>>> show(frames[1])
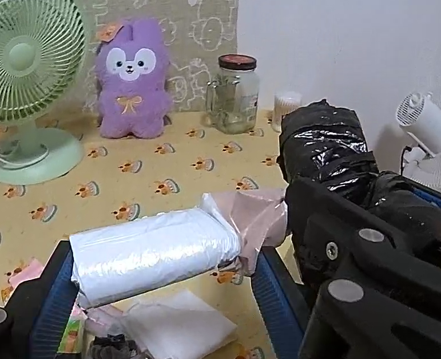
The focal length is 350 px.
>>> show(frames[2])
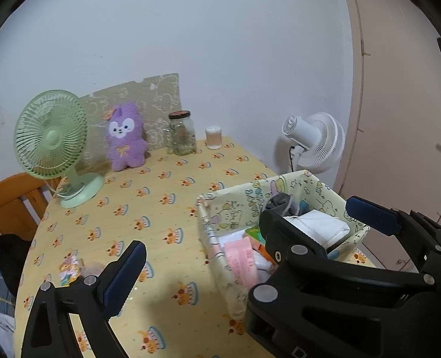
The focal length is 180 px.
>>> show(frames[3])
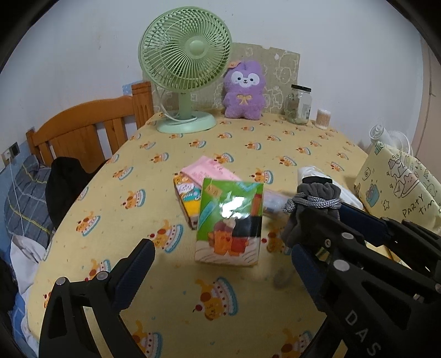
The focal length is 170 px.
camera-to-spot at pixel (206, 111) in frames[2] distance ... 0.672 m
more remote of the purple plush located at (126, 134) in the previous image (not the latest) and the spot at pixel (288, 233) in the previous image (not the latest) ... the purple plush located at (126, 134) in the previous image (not the latest)
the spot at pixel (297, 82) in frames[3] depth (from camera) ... 0.513 m
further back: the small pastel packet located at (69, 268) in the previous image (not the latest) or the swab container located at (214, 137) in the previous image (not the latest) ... the swab container
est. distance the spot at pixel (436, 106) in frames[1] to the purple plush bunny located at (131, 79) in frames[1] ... 0.684 m
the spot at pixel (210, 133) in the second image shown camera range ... 0.600 m
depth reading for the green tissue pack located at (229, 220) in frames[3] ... 0.135 m
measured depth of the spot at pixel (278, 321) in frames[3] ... 0.101 m
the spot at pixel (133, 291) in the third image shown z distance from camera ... 0.073 m
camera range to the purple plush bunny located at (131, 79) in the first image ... 0.586 m
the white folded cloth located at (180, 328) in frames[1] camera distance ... 0.271 m
